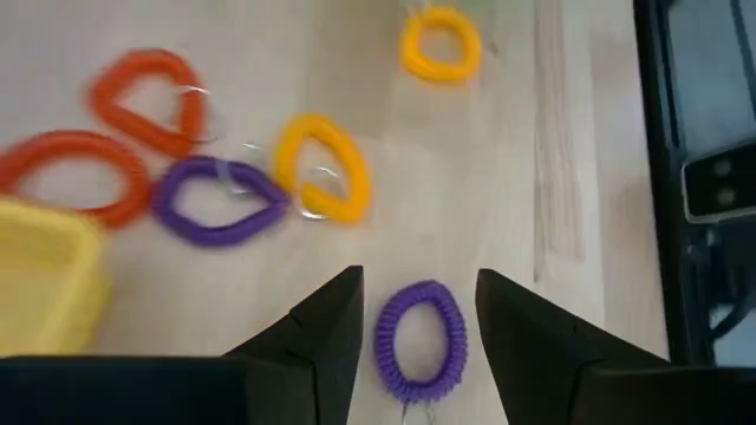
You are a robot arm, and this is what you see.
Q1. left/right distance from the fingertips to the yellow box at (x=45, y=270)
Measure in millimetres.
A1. Left 150 millimetres

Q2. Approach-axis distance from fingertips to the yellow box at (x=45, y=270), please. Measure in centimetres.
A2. 4.3 centimetres

